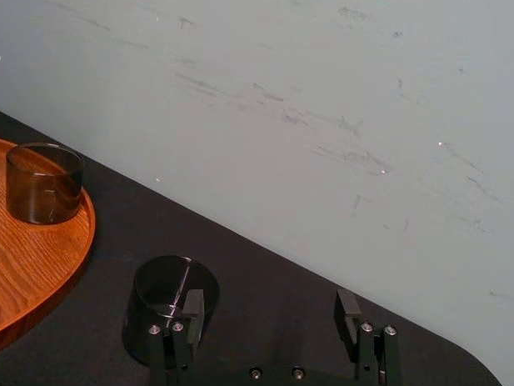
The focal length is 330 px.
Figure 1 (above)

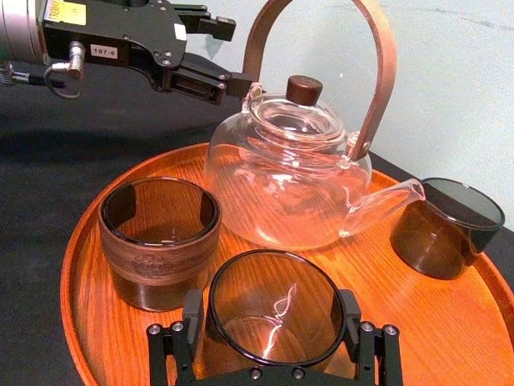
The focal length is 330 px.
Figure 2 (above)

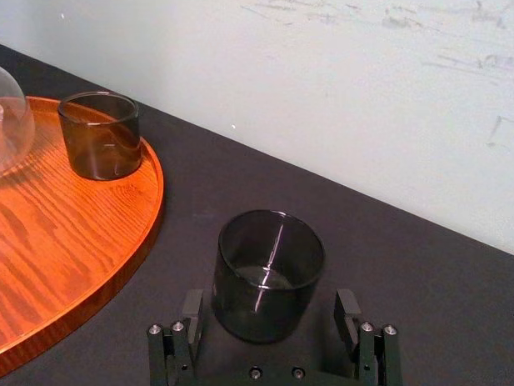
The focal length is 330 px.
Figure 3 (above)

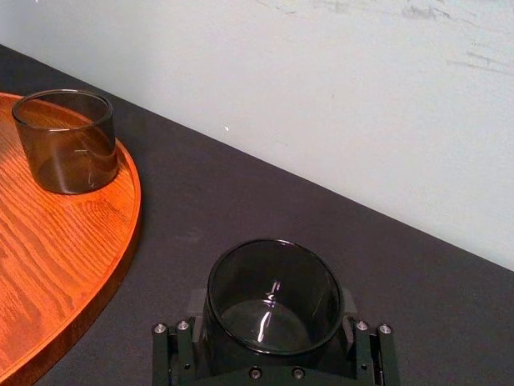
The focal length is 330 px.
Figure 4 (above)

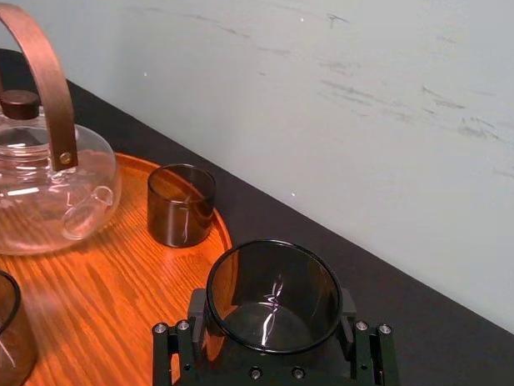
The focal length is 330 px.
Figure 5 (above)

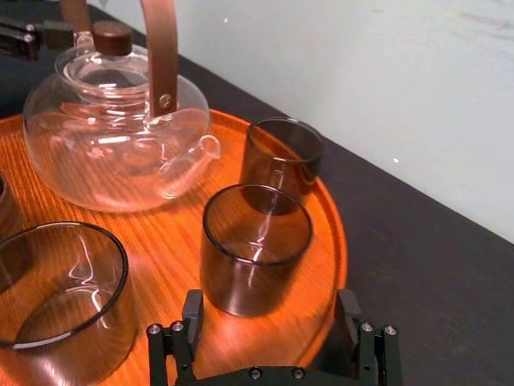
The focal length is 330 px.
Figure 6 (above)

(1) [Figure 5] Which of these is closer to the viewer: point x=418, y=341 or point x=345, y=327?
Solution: Point x=345, y=327
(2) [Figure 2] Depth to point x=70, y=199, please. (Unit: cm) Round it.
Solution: 29 centimetres
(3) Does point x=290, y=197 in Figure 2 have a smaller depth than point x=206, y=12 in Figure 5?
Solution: Yes
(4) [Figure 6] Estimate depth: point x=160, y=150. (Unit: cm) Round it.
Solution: 22 centimetres
